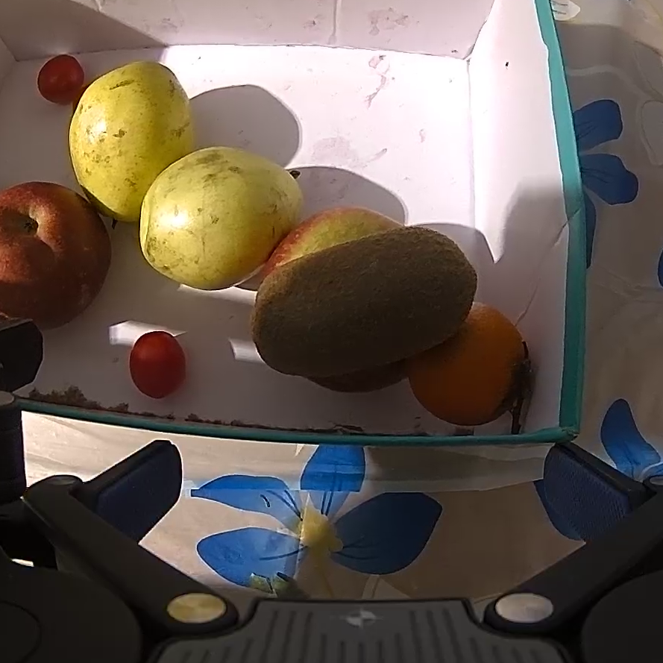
1. Which of the two, the kiwi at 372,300 or the red cherry tomato at 156,358, is physically smaller?
the red cherry tomato
2. With the red apple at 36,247 as reference, answer right or left: where is the box at 363,38 in the image?
right
3. To place the red cherry tomato at 156,358 at the red apple, would a person move it down or up in the picture?
up
4. hey, in this photo is the box at 363,38 on the left or right side of the red cherry tomato at 156,358?
right
5. quick depth q: does the red cherry tomato at 156,358 need to go farther from the cam or closer to the cam to get to the kiwi?
closer
